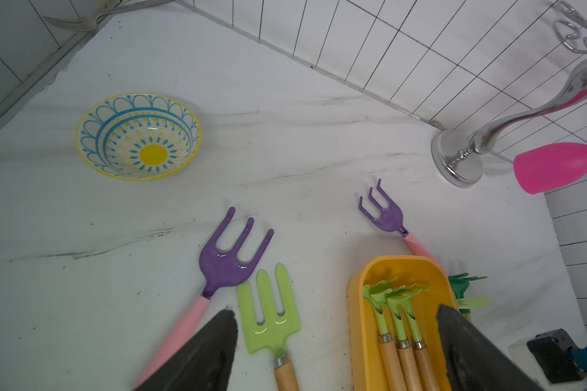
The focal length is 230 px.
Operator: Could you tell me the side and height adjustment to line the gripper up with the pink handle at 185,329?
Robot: 17.0cm left, then 17.5cm down
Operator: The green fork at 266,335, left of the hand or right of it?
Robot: left
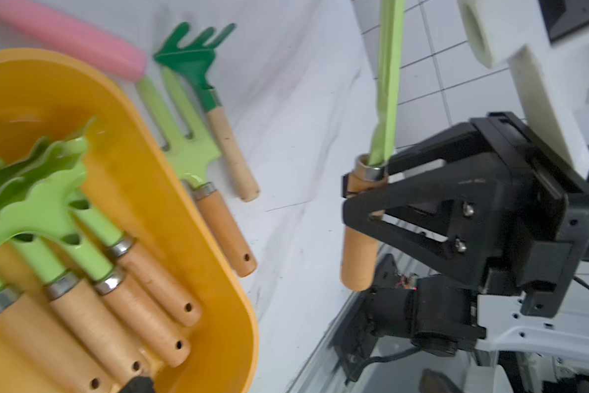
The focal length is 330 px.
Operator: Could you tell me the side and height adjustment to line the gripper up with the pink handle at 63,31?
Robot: 14.2cm left, then 8.1cm up
